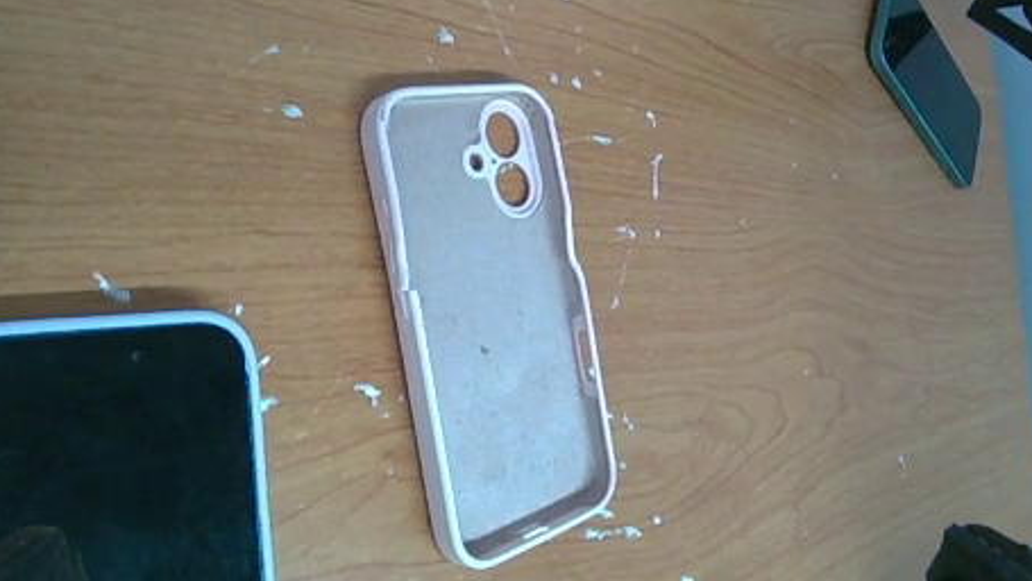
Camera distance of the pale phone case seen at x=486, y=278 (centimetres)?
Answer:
approximately 29.6 centimetres
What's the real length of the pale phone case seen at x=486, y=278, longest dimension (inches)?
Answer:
approximately 6.0 inches
